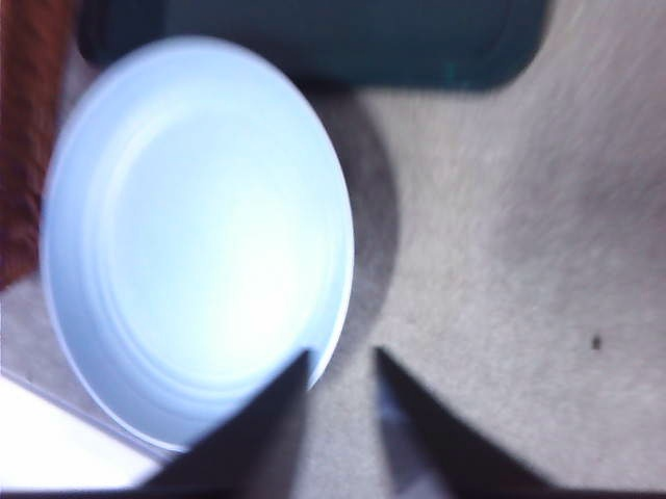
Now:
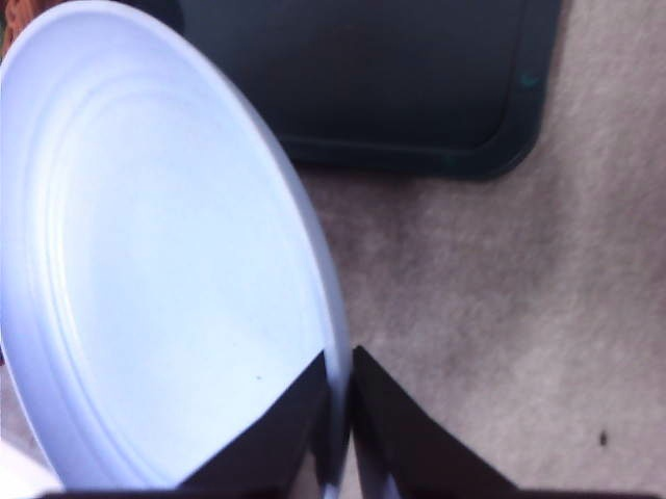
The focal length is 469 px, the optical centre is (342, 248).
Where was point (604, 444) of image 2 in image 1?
[596, 347]
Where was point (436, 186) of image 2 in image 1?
[436, 101]
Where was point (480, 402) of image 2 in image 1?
[476, 313]
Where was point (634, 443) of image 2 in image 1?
[626, 345]
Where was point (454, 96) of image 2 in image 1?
[456, 3]
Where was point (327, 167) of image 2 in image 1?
[324, 86]
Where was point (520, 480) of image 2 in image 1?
[514, 386]
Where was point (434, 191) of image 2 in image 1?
[434, 106]
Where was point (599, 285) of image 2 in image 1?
[598, 193]
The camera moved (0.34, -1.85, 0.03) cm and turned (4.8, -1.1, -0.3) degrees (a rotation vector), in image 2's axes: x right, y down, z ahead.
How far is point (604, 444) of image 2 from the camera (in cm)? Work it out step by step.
In image 1: (596, 347)
Lens distortion: small
Without the rotation = (596, 347) rotated by (-4.8, 1.1, 0.3) degrees = (613, 392)
Parallax in y = 392 - 444 = -52 px
Pixels from centre = 392 - 248 = 144 px
Depth = (focal length * move down - pixels from centre * move ahead) / parallax = (469 * (-1.85) - 144 * 0.03) / (-52) = (-867.65 - 4.32) / (-52) = -871.97 / (-52) = 16.8 cm
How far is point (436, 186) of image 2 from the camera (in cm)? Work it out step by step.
In image 1: (436, 101)
Lens distortion: small
Without the rotation = (436, 101) rotated by (-4.8, 1.1, 0.3) degrees = (444, 143)
Parallax in y = 143 - 186 = -43 px
Pixels from centre = 143 - 248 = -105 px
Depth = (focal length * move down - pixels from centre * move ahead) / parallax = (469 * (-1.85) - (-105) * 0.03) / (-43) = (-867.65 - (-3.15)) / (-43) = -864.5 / (-43) = 20.1 cm
